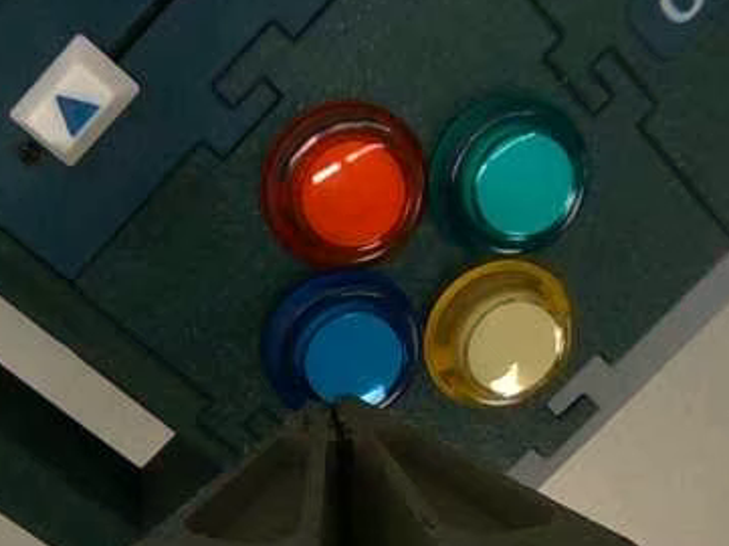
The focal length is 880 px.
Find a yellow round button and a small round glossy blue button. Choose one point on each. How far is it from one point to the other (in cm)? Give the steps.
Yellow round button: at (501, 332), depth ≈ 17.8 cm
Small round glossy blue button: at (342, 344), depth ≈ 17.2 cm
Gap across the image ≈ 3.3 cm
Depth gap = 17.8 - 17.2 = 0.6 cm
Distance = √(gap across the image² + depth gap²) = √(3.3² + 0.6²) = 3.4 cm
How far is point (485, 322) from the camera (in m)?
0.177
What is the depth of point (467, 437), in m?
0.194
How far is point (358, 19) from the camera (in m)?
0.162
